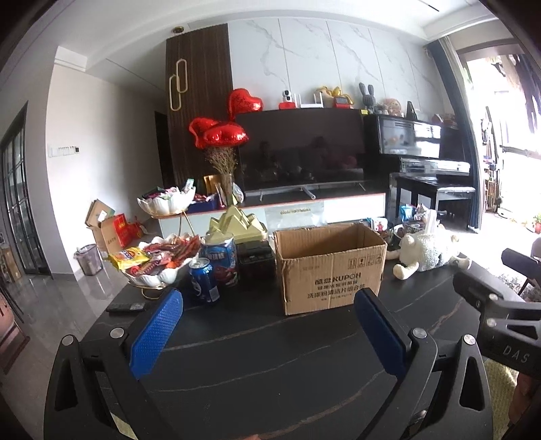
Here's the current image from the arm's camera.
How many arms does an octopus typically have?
Eight arms
Tell me: the white plush sheep seen at (428, 252) or the open cardboard box seen at (330, 269), which is nearer the camera? Use a full sentence.
Comparing the white plush sheep seen at (428, 252) and the open cardboard box seen at (330, 269), the smaller distance from the camera belongs to the open cardboard box.
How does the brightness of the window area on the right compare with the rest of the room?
Much brighter, nearly overexposed
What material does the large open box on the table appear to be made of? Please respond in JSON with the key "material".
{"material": "cardboard"}
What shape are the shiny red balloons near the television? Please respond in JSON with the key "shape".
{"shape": "heart"}
Estimate the distance from the camera to the remote seen at (126, 307). I need it in mm. Tell me briefly.
The remote seen at (126, 307) sits 466mm from the camera.
